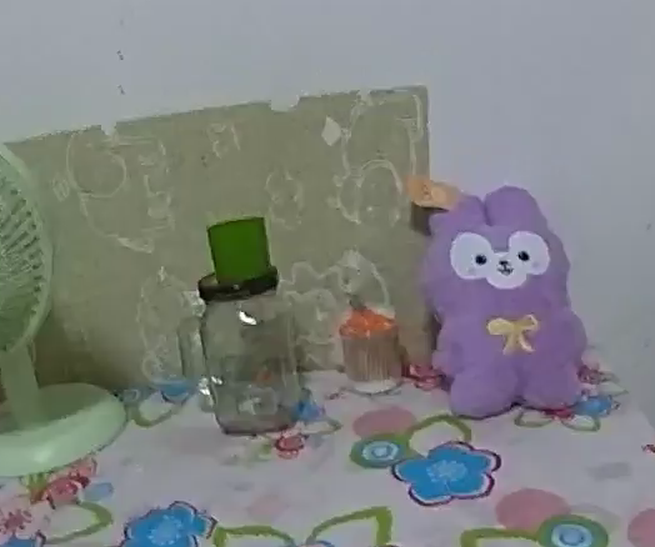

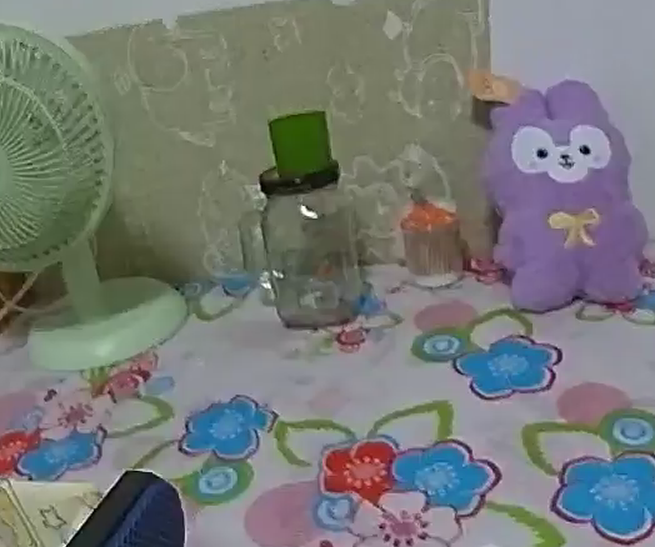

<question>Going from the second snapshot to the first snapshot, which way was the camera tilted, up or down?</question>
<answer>up</answer>
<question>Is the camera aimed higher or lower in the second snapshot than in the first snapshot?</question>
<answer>lower</answer>
